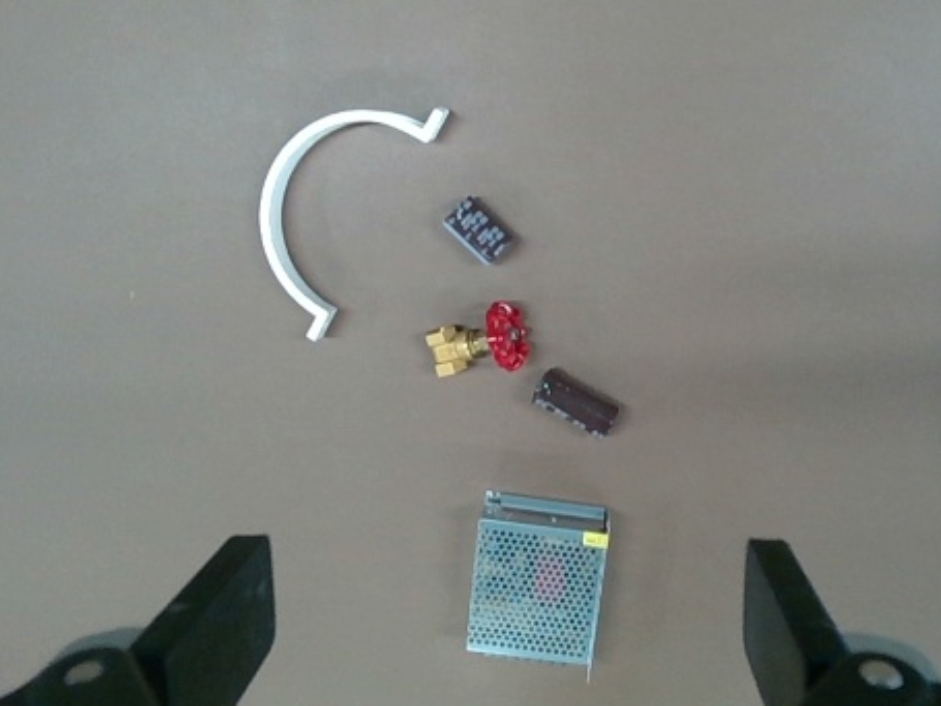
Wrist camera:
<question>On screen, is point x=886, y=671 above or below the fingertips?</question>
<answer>Below</answer>
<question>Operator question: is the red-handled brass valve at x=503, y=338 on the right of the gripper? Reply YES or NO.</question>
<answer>NO</answer>
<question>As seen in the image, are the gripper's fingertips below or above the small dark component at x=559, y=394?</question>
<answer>Below</answer>
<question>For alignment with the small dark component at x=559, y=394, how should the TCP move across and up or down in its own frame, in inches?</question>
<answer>Right 0.4 in, down 2.5 in</answer>
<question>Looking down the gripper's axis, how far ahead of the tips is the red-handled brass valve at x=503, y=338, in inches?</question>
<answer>About 16.2 in</answer>
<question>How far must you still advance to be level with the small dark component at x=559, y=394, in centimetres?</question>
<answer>About 43.6 cm</answer>
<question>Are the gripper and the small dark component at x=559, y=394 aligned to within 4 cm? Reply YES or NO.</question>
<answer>NO</answer>
